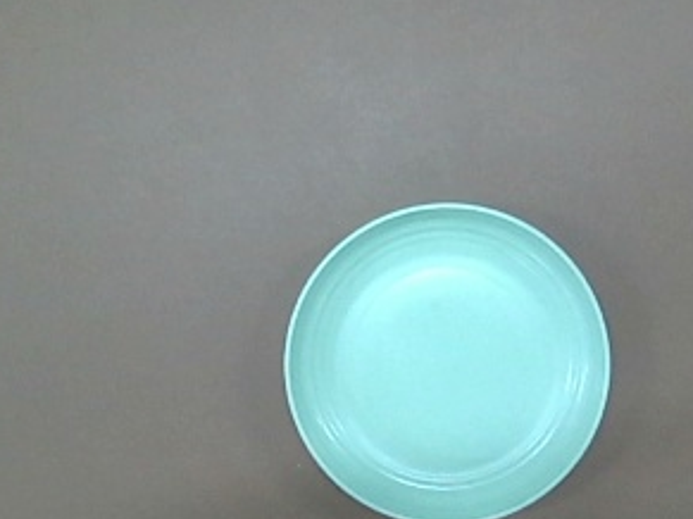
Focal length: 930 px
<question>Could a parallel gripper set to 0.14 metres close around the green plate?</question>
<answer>No</answer>
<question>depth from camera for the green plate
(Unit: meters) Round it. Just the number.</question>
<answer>0.58</answer>
